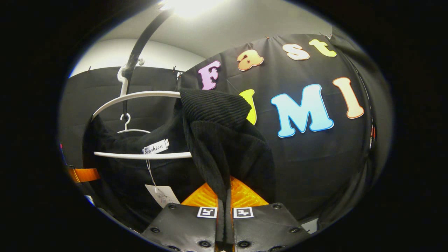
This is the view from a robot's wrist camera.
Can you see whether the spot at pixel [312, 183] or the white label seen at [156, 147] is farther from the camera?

My answer is the spot at pixel [312, 183].

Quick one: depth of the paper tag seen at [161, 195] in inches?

Somewhere near 5.1 in.

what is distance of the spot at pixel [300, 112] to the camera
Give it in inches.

The spot at pixel [300, 112] sits about 21.8 in away.

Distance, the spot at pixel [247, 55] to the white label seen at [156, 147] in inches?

roughly 41.9 in

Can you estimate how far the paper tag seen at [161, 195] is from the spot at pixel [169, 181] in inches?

It comes to 1.6 in.

